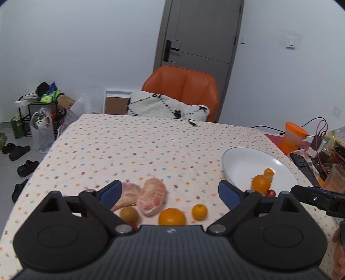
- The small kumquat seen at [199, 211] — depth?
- ~22.4 cm.
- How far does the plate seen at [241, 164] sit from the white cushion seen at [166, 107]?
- ~61.2 cm.
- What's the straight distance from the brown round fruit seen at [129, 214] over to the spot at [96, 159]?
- ~16.4 cm.
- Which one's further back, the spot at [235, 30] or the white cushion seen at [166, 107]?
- The spot at [235, 30].
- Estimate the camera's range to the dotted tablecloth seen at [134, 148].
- ~37.2 cm.
